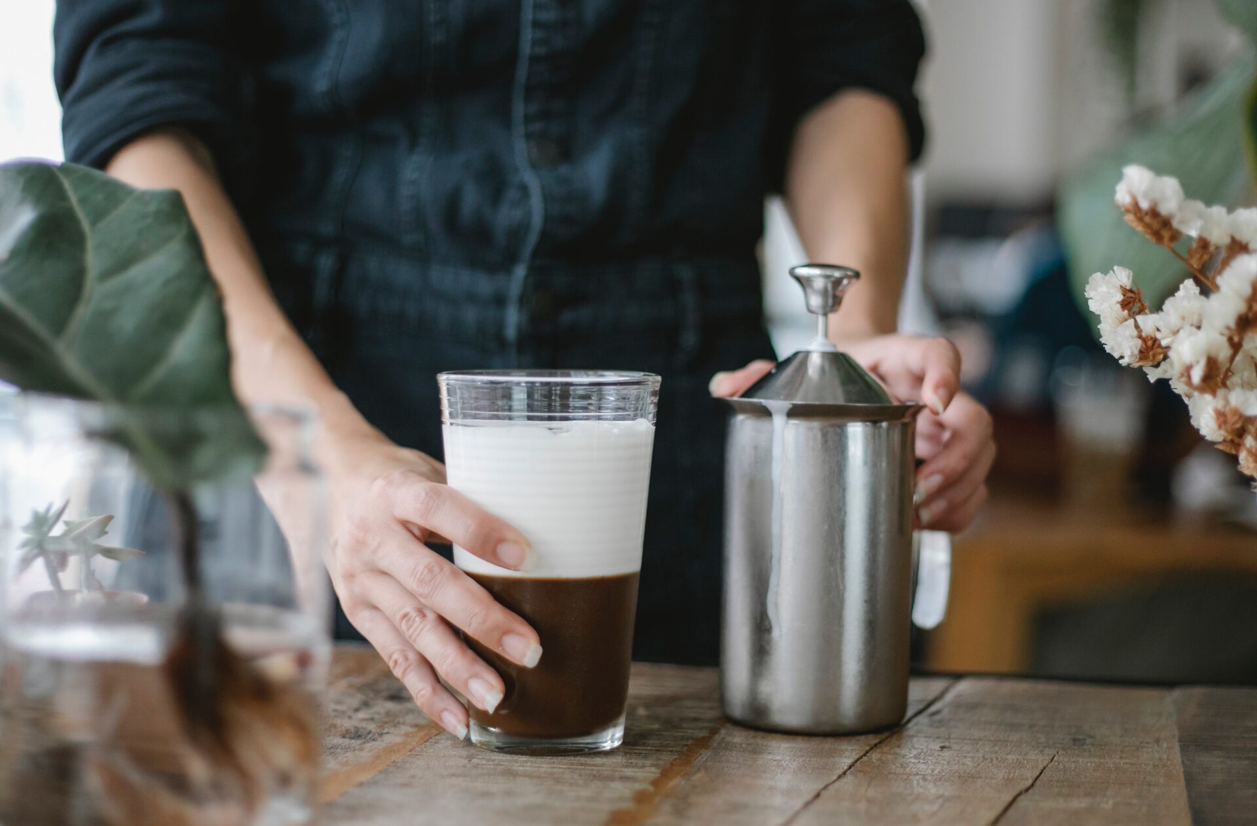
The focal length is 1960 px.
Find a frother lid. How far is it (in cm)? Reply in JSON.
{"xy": [825, 360], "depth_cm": 78.2}
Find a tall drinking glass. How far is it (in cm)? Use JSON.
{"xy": [569, 532], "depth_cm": 74.7}
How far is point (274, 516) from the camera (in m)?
0.61
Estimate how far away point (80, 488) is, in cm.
61.1
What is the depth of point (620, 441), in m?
0.76
